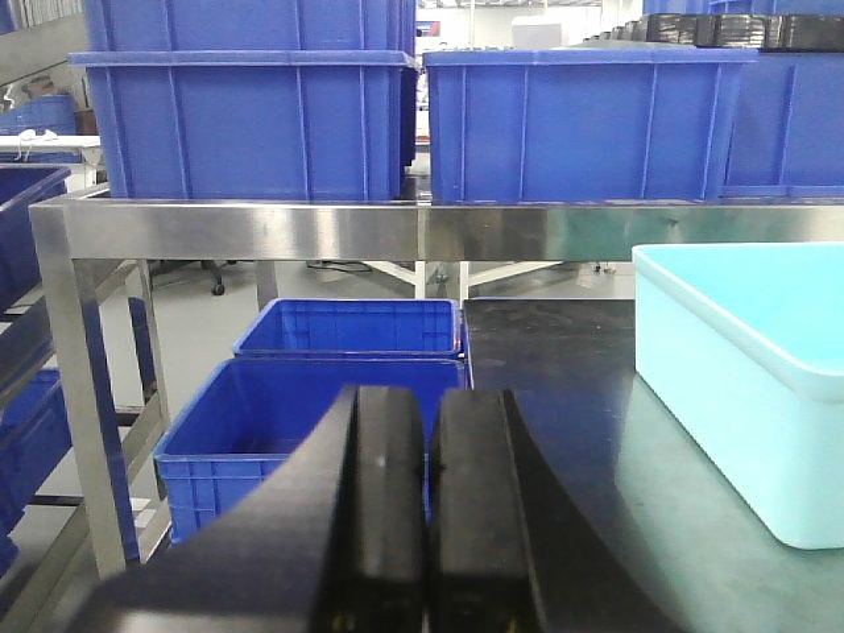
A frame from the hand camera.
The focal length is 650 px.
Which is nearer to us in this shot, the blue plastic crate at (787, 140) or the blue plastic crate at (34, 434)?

blue plastic crate at (787, 140)

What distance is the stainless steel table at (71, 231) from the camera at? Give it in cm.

69

